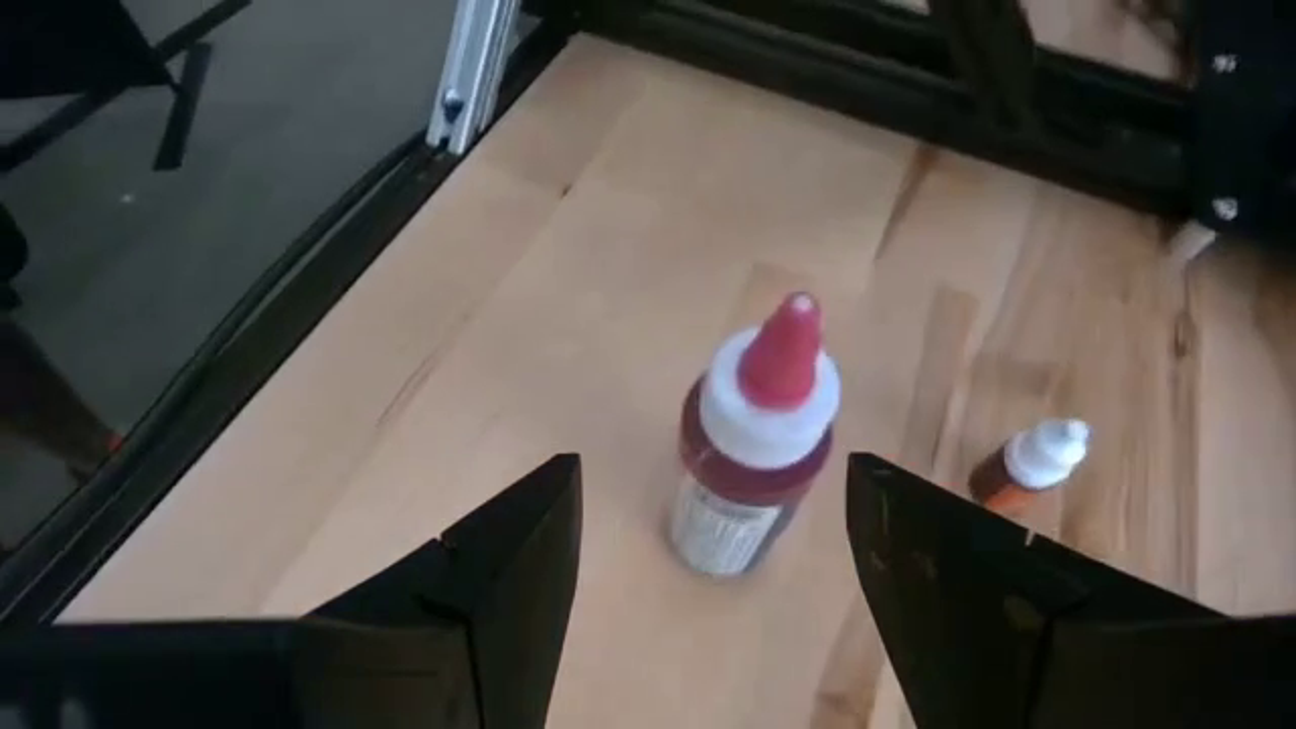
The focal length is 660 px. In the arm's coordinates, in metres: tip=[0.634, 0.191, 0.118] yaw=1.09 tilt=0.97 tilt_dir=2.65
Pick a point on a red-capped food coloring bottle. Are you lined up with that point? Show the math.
Red-capped food coloring bottle: pixel (754, 456)
Where the gripper would land if it went straight down: (684, 636)
Gap right in the image ≈ 0.010 m
Gap up in the image ≈ 0.014 m
Image right, in the arm's axes = (cos(yaw), sin(yaw)) = (cos(1.09), sin(1.09)) = (0.462, 0.887)
Image up, in the arm's axes = (-sin(yaw), cos(yaw)) = (-0.887, 0.462)
Move = gap right · image right + gap up · image up = 0.010 · (0.462, 0.887) + 0.014 · (-0.887, 0.462) = (-0.008, 0.015) m
Target = tip + move = (0.634, 0.191) + (-0.008, 0.015) = (0.626, 0.206) m
Length of the move = √((-0.008)² + 0.015²) = 0.017 m
Lined up (within 0.02 m)? 0.017 < 0.02, so yes
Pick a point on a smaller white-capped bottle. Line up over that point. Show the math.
Smaller white-capped bottle: pixel (1023, 470)
Where the gripper would land if it went straight down: (684, 636)
Gap right in the image ≈ 0.102 m
Gap up in the image ≈ 0.041 m
Image right, in the arm's axes = (cos(yaw), sin(yaw)) = (cos(1.09), sin(1.09)) = (0.462, 0.887)
Image up, in the arm's axes = (-sin(yaw), cos(yaw)) = (-0.887, 0.462)
Move = gap right · image right + gap up · image up = 0.102 · (0.462, 0.887) + 0.041 · (-0.887, 0.462) = (0.011, 0.109) m
Target = tip + move = (0.634, 0.191) + (0.011, 0.109) = (0.645, 0.300) m
Length of the move = √(0.011² + 0.109²) = 0.110 m
Lined up to begin with (within 0.02 m)? 0.110 ≥ 0.02, so no
